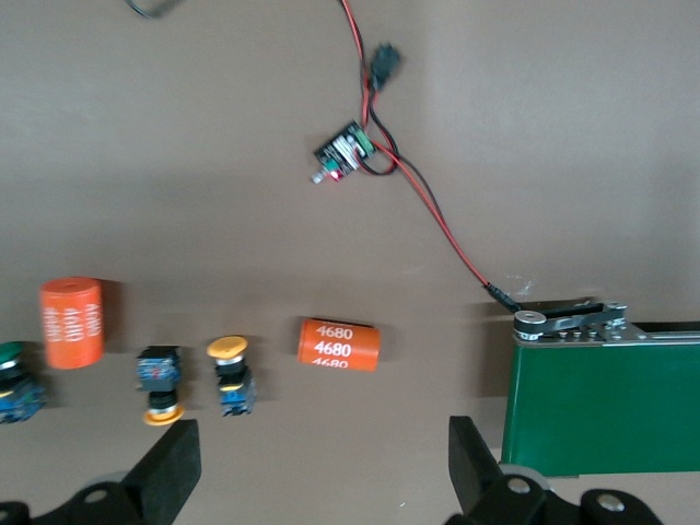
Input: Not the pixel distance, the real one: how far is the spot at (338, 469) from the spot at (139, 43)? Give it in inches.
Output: 19.6
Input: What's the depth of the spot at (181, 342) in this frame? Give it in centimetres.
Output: 45.9
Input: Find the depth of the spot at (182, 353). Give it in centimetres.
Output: 46.3
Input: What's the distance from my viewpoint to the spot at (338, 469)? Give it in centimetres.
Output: 51.3
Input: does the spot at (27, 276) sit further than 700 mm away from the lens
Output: No.
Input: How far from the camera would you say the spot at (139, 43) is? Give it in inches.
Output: 14.6
